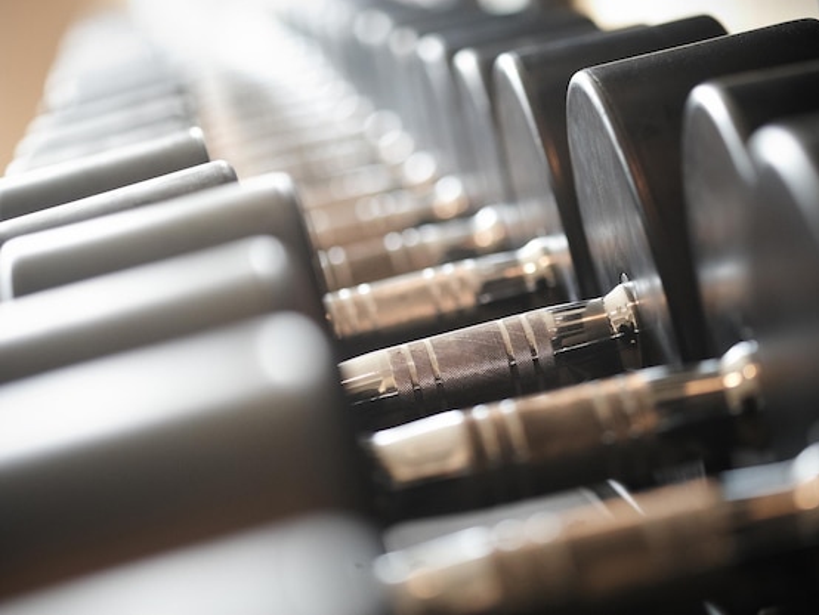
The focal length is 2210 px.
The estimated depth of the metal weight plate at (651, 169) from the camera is 37.1 inches.
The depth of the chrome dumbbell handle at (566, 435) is 32.4 inches.
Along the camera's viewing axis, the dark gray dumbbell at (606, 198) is 39.8 inches out.
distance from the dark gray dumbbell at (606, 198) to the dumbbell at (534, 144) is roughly 5.1 inches
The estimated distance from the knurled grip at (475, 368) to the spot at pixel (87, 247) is 6.9 inches.
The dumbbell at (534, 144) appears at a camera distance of 44.6 inches.
